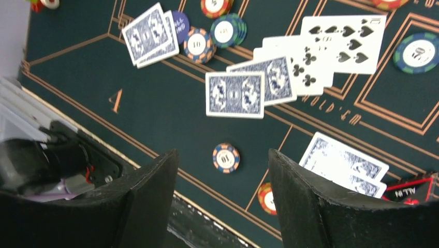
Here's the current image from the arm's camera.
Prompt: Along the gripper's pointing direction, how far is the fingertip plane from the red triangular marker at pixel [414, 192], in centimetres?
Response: Around 3.6 cm forward.

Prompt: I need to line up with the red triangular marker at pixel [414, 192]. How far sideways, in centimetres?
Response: About 21.9 cm to the right, I think.

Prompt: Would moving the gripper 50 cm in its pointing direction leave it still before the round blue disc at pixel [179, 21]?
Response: no

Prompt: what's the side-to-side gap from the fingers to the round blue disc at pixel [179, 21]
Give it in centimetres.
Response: I'd say 6.2 cm to the left.

